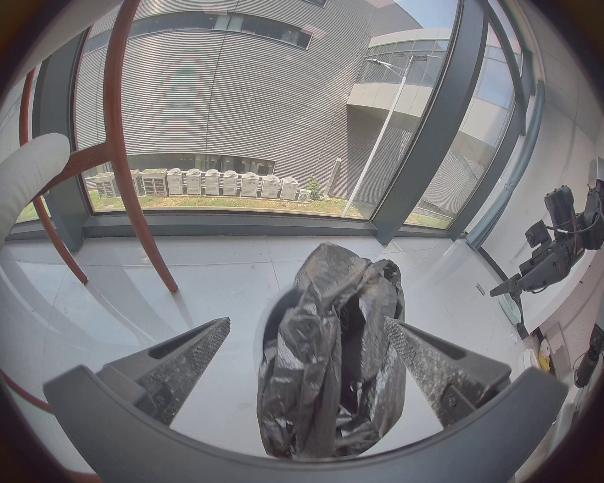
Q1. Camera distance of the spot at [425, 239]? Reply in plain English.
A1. From the lens, the spot at [425, 239] is about 120 centimetres away.

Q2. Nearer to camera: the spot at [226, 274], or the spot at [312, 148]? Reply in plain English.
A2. Between the spot at [312, 148] and the spot at [226, 274], the nearer to the camera turns out to be the spot at [226, 274].

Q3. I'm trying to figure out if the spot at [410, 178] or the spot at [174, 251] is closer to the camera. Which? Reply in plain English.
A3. In this photo, of the spot at [410, 178] and the spot at [174, 251], the one closer to the camera is the spot at [174, 251].

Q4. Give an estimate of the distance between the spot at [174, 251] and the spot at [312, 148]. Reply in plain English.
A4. From the spot at [174, 251] to the spot at [312, 148] it is 62 centimetres.

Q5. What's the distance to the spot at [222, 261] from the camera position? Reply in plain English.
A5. Along the camera's viewing axis, the spot at [222, 261] is 50 centimetres out.

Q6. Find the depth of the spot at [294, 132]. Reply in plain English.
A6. Along the camera's viewing axis, the spot at [294, 132] is 52 centimetres out.

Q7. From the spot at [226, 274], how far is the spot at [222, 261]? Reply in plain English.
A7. Taking depth into account, the spot at [226, 274] and the spot at [222, 261] are 6 centimetres apart.

